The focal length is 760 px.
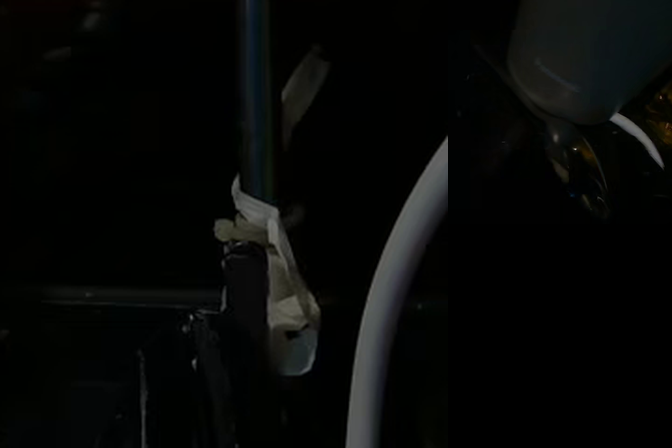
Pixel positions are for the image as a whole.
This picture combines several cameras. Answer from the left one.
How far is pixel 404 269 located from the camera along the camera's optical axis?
218 millimetres

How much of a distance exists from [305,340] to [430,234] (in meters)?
0.063

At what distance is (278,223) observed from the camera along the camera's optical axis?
271mm

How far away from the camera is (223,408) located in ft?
0.274

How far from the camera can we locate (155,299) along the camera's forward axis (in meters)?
0.370

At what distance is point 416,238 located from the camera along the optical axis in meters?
0.213

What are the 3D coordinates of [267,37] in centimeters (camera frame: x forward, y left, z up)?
(26.0, -1.4, 6.3)

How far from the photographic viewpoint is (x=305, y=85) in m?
0.291

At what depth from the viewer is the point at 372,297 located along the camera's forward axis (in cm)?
22.6

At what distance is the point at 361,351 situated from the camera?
0.236 meters

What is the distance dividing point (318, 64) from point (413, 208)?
105 mm

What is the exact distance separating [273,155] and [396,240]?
7.2cm

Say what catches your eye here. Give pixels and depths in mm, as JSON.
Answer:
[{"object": "faucet", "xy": [253, 36], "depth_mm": 259}]

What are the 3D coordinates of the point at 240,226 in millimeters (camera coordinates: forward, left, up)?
(281, -5, -1)
